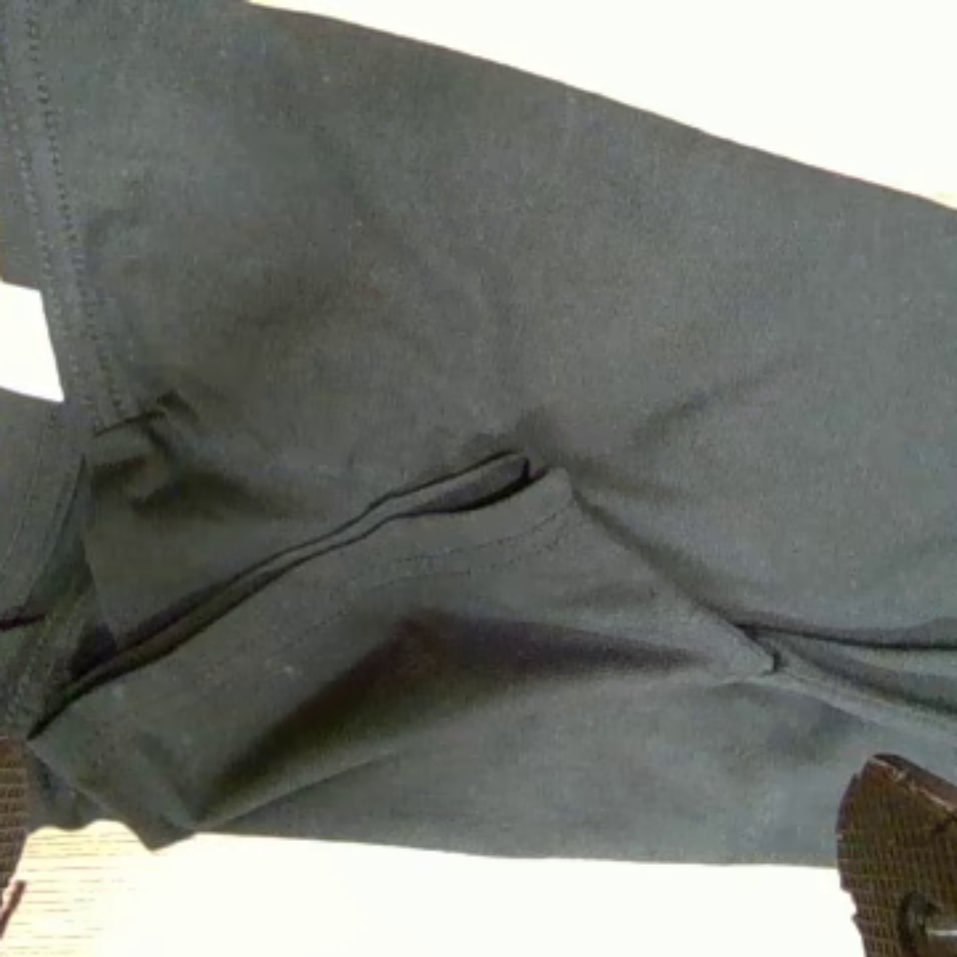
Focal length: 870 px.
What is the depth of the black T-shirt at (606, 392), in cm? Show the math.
Real size ≈ 21.7 cm
Endpoints: (590, 854), (617, 107)
Apparent size = √((617 - 590)² + (854 - 107)²) = 747 px
Distance = focal length · real size / apparent size = 870 · 21.7 / 747 = 25.3 cm
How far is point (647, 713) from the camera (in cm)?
25.7
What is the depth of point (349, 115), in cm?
22.5
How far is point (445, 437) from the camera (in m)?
0.24
